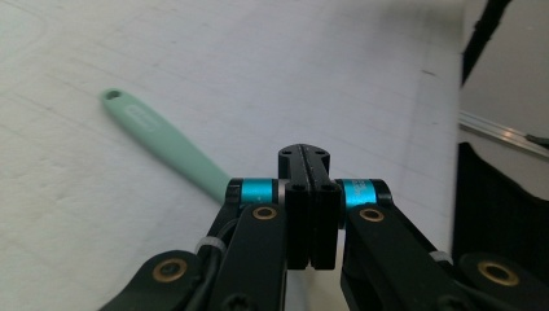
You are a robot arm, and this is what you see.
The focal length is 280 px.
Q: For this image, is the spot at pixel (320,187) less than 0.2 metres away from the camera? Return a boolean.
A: True
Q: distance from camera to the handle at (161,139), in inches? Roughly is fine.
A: 6 inches.
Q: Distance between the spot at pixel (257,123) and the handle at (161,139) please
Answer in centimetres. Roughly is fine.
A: 5 centimetres.
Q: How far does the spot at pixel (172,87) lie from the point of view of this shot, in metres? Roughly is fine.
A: 0.17 metres.
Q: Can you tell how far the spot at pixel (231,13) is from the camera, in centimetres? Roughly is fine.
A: 23 centimetres.
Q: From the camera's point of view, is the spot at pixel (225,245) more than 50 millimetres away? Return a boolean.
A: True
